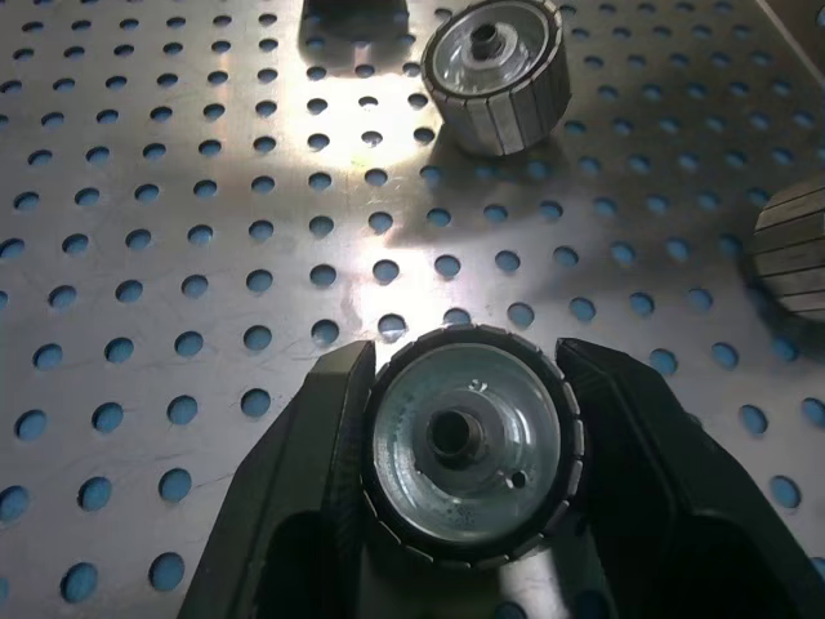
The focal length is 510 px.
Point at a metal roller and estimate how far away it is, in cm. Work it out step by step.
Position in the image: (496, 80)
Opposite edges: (427, 87), (567, 68)
Size in the image = √((567 - 427)² + (87 - 68)²) = 141 px
Physical size ≈ 3.6 cm
Distance = focal length · physical size / size in the image = 510 · 3.6 / 141 = 13.0 cm
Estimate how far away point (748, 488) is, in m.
0.063
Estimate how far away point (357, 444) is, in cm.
8.5
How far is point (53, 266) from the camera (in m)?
0.125
